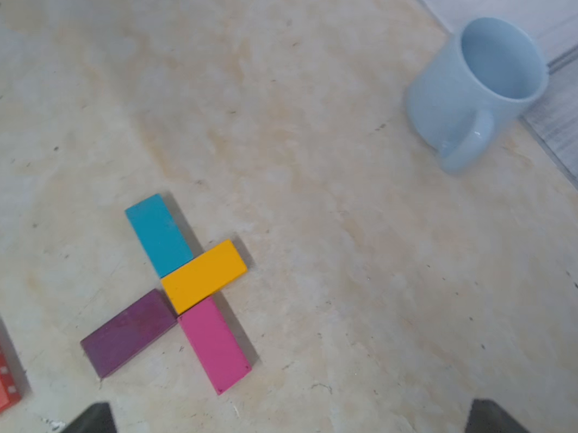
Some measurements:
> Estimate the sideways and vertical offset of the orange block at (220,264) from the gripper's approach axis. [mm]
The in-plane displacement from the gripper axis to the orange block at (220,264) amounts to 60 millimetres left and 83 millimetres down.
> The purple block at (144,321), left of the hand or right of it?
Measured against the claw, the purple block at (144,321) lies left.
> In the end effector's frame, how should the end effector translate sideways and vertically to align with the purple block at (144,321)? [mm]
The alignment correction needed for the purple block at (144,321) in the end effector's frame is 110 millimetres left and 104 millimetres down.
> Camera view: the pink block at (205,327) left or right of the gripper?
To reach the pink block at (205,327), the hand has to go left.
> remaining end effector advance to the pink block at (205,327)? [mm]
Along the tool axis, the pink block at (205,327) sits beyond the tool tip by 134 millimetres.
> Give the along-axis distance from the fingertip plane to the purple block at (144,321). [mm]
To be level with the purple block at (144,321), the gripper must still advance 132 millimetres.
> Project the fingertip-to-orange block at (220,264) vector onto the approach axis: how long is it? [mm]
The gripper's remaining advance to be level with the orange block at (220,264) is 167 millimetres.
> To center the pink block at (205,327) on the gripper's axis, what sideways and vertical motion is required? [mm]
In the gripper frame, pointing the fingers straight at the pink block at (205,327) calls for a shift of 67 millimetres left and 112 millimetres down.
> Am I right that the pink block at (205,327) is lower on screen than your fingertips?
No.
